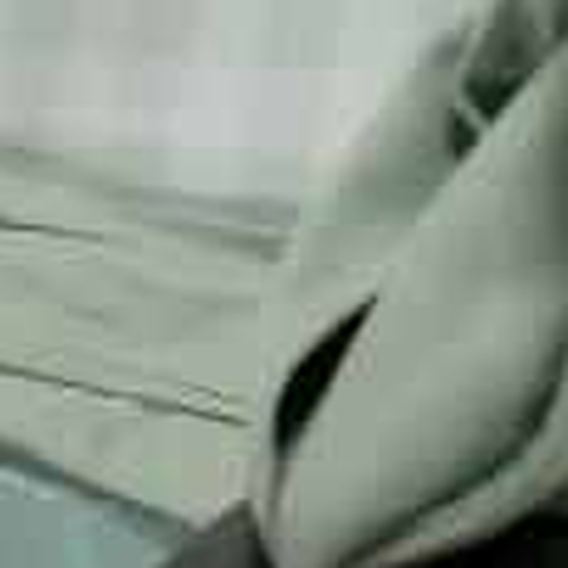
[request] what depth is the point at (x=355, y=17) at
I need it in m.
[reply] 0.473 metres.
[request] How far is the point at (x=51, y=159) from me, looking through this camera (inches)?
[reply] 22.0 inches.
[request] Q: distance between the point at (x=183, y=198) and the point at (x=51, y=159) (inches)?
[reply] 3.4 inches.
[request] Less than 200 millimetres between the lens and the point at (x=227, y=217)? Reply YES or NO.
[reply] NO.
